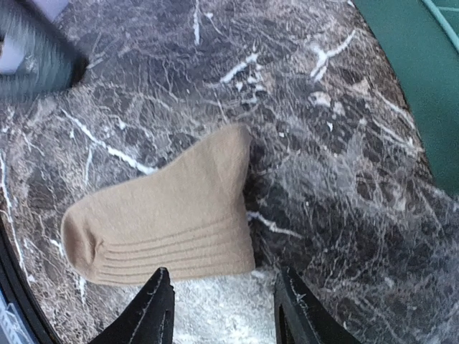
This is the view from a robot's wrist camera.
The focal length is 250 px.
> Relative to my fingertips, how far to the side is the tan sock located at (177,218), in centimetres? Format: JSON Positive means right.
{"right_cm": -3.0}
> What's the horizontal offset of the green tray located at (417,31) from the tool tip in this view, in centimetres? Format: JSON Positive means right.
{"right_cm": 11.4}
> How much does the wrist need to advance for the fingertips to be even with the green tray, in centimetres? Format: JSON
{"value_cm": 6.1}
